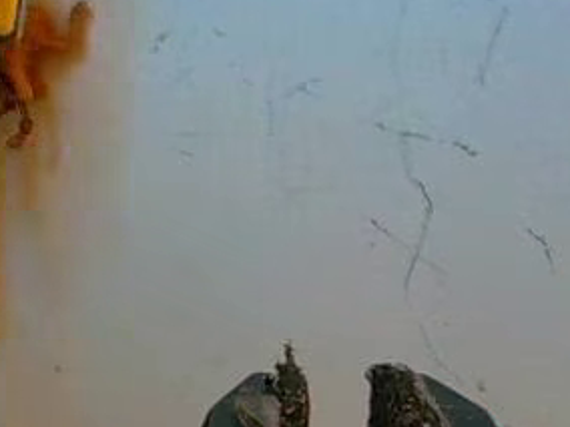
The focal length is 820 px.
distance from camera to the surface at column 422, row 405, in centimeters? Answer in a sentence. The distance from the camera to the surface at column 422, row 405 is 9.3 cm.
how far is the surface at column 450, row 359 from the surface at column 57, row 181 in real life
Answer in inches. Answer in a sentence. The distance of the surface at column 57, row 181 from the surface at column 450, row 359 is about 3.8 in.
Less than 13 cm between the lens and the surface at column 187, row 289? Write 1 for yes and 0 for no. 0
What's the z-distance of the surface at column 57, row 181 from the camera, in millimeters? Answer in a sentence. The depth of the surface at column 57, row 181 is 185 mm.
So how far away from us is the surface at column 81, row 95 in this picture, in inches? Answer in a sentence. The z-distance from the camera to the surface at column 81, row 95 is 7.0 in.
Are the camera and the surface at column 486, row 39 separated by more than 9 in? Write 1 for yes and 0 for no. 0
